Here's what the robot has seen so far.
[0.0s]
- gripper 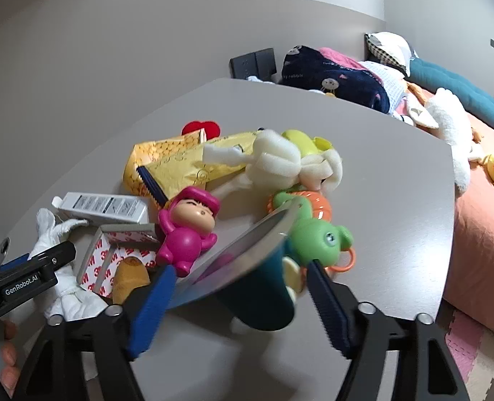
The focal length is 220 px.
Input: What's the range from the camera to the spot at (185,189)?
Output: 15.6 centimeters.
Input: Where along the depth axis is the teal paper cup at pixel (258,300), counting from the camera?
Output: 9.4 centimeters.
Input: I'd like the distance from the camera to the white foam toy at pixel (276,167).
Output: 16.6 centimeters.
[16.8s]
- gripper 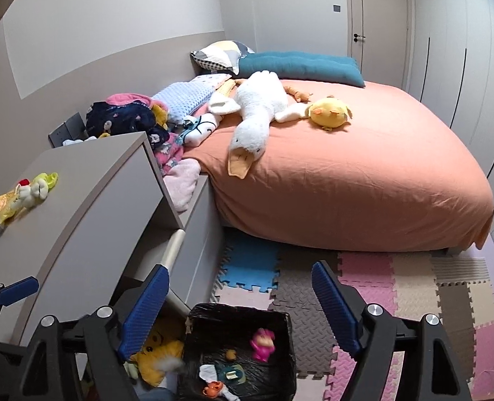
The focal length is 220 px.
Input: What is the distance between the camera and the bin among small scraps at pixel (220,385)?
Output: 55.7 centimeters.
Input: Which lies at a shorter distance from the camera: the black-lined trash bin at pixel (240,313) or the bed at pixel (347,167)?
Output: The black-lined trash bin.
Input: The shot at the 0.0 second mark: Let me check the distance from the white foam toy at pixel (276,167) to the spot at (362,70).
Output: 51.7 centimeters.
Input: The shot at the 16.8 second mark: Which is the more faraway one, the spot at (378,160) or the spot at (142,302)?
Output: The spot at (378,160).
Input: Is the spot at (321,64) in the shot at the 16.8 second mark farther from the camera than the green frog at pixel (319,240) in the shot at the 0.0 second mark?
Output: Yes.
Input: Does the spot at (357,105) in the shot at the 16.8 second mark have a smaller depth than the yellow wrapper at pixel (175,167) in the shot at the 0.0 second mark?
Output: No.
